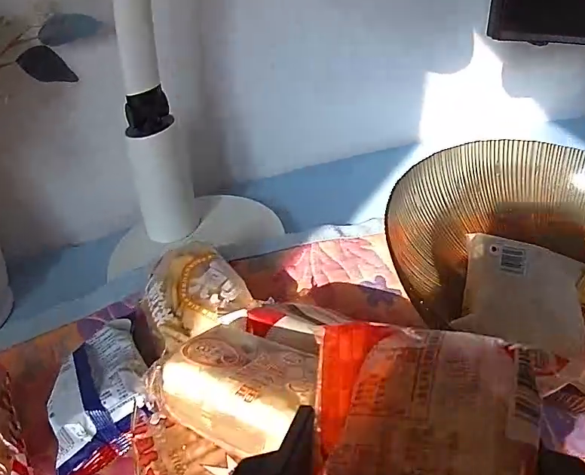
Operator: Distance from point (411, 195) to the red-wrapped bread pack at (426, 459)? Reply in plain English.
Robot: The red-wrapped bread pack at (426, 459) and point (411, 195) are 27.4 centimetres apart.
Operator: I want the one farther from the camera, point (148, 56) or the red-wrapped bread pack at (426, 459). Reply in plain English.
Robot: Between the red-wrapped bread pack at (426, 459) and point (148, 56), the one that lies farther from the camera is point (148, 56).
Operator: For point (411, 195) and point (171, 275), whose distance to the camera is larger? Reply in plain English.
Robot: When point (411, 195) and point (171, 275) are compared by camera distance, the farther is point (411, 195).
